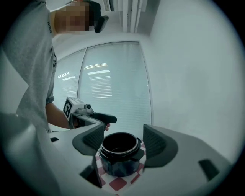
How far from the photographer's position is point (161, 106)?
2.253 ft

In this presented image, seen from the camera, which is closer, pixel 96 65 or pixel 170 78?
pixel 170 78

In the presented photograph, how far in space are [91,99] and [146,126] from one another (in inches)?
32.22

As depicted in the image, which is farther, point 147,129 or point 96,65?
point 96,65

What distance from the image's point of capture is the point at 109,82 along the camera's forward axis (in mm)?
766

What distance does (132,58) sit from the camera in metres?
0.798

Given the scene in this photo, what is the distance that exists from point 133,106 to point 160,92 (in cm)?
40.8

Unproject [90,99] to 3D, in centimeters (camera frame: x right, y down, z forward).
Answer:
(-45.1, 3.6, 74.9)

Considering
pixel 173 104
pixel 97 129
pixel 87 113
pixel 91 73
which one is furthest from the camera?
pixel 91 73

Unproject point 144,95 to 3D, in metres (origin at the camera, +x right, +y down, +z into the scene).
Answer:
(0.290, -0.016, 0.729)

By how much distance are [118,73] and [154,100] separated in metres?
0.601

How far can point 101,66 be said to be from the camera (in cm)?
80.2

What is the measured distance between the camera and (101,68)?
797 mm

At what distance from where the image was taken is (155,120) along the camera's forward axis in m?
0.674

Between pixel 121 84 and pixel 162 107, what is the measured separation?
633 millimetres

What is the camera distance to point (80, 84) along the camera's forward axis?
0.781 metres

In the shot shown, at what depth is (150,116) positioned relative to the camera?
0.696 meters
